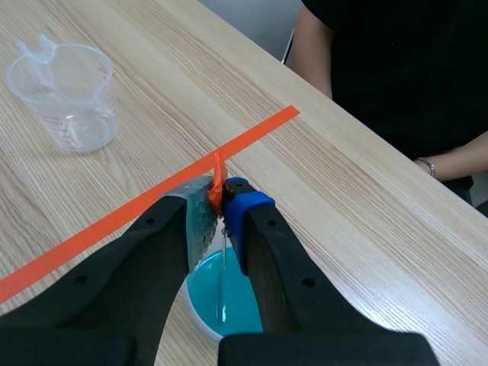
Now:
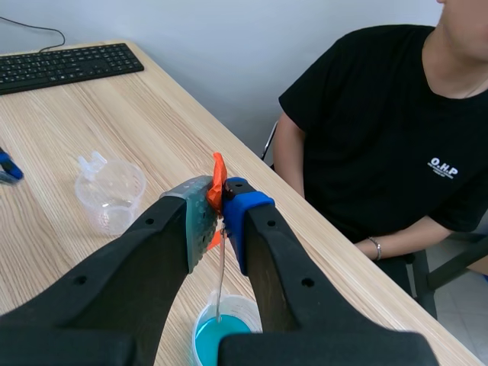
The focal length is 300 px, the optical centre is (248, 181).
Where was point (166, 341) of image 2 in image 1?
hidden
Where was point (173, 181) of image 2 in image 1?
[163, 89]
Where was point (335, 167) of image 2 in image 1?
[375, 69]
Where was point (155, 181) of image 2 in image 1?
[139, 87]
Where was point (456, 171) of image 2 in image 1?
out of view
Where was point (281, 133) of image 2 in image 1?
[302, 35]
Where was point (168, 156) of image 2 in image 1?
[156, 59]
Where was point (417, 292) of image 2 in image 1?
hidden
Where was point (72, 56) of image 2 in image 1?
out of view
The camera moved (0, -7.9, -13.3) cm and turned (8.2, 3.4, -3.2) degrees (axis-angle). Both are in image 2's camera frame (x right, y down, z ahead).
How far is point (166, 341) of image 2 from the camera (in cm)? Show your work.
Same point in image 1: hidden, so can't triangulate
Depth by eye ~ 38.8 cm
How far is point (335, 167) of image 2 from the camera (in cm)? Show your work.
Same point in image 1: (375, 69)
Lens distortion: small
Corrected for the turn = (375, 69) rotated by (-8.2, -3.4, 3.2) degrees = (354, 124)
Parallax in y = 124 - 167 = -43 px
Pixels from centre = 124 - 181 = -57 px
Depth = (focal length * move down - pixels from centre * move ahead) / parallax = (300 * (-7.9) - (-57) * (-13.3)) / (-43) = (-2370 - 758.1) / (-43) = -3128.1 / (-43) = 72.7 cm
